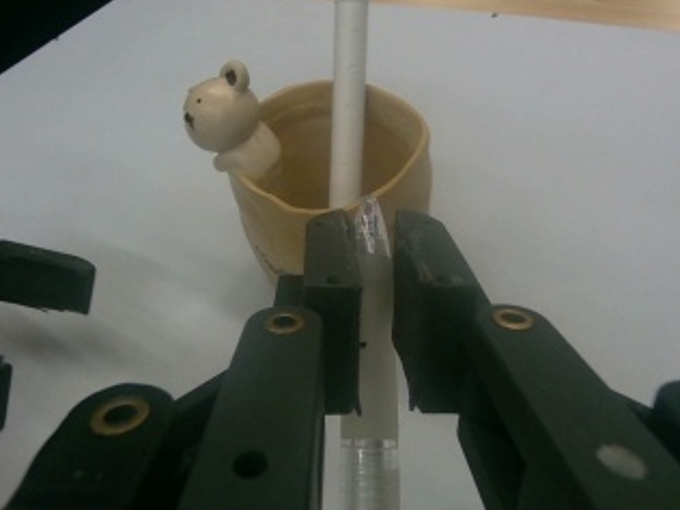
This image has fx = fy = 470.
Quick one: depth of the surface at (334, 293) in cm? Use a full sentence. The depth of the surface at (334, 293) is 7.6 cm.
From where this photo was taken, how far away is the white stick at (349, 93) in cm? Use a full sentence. The camera sees the white stick at (349, 93) at a depth of 17.4 cm.
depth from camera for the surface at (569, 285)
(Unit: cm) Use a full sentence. Along the camera's viewing axis, the surface at (569, 285) is 20.0 cm out.
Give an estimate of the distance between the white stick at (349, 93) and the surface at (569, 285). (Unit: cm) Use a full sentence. Measured in 3D, the distance from the white stick at (349, 93) to the surface at (569, 285) is 12.2 cm.
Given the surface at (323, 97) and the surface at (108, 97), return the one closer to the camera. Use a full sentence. Of the two, the surface at (323, 97) and the surface at (108, 97), the one nearest the camera is the surface at (323, 97).
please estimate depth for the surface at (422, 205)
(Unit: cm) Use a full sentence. Looking through the camera, the surface at (422, 205) is about 16.9 cm away.
